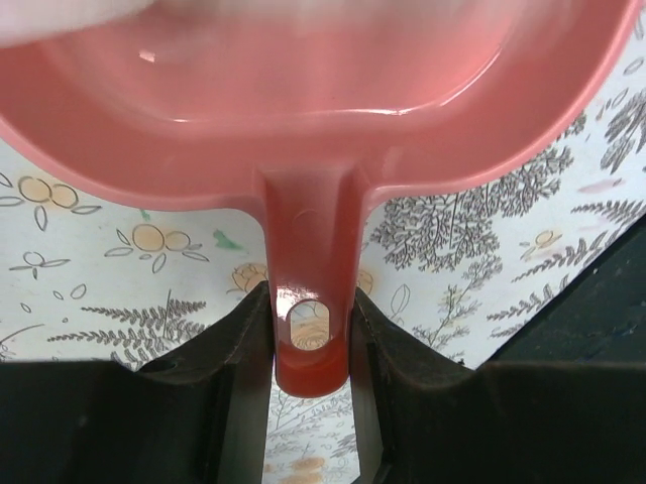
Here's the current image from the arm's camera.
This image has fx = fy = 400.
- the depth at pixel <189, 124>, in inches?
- Its depth is about 4.4 in.
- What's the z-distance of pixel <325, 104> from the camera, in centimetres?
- The depth is 11.3 cm.
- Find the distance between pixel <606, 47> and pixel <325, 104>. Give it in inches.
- About 2.7 in apart.
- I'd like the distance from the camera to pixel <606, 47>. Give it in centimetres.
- About 9.1 cm.
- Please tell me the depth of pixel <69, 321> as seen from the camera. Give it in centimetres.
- 16.4 cm from the camera.
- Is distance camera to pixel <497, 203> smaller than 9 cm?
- No.
